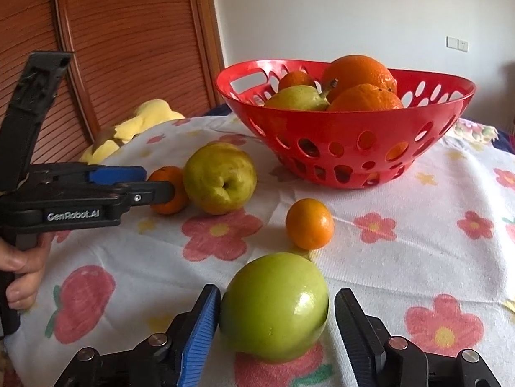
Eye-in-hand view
Sweeping a ruler's edge bottom-to-top across the picture, which object does it meet first, the wooden wardrobe near 166,30 or the green fruit near 274,312?
The green fruit
Using screen coordinates where y increases downward, is the dy needed to move a cursor from the wooden wardrobe near 166,30 to the green fruit near 274,312 positive or negative?
Positive
After a pan to centre the red basket near 338,149 that goes twice as far as needed, on which side of centre does the red basket near 338,149 end up, left or right?
Left
Which side border of the image, right or left, has less space between it and the red basket near 338,149?
Right
Suppose a robot drags the wooden wardrobe near 166,30 a little to the right. Relative to the image, is that toward the centre or away from the centre?
Toward the centre
If you edit the photo so the tangerine near 308,223 and the wooden wardrobe near 166,30 trade places, would the wooden wardrobe near 166,30 then be on the right or left of the tangerine near 308,223?
Right
